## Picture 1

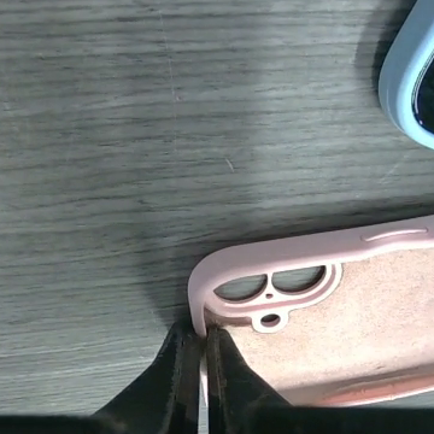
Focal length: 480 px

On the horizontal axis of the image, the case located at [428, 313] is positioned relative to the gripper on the right.
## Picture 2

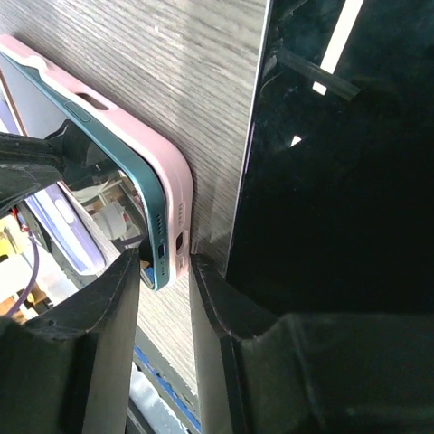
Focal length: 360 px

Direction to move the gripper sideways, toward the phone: left.
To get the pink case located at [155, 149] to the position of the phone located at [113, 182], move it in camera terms 1.7 cm to the left, 0.9 cm down and 2.3 cm forward.
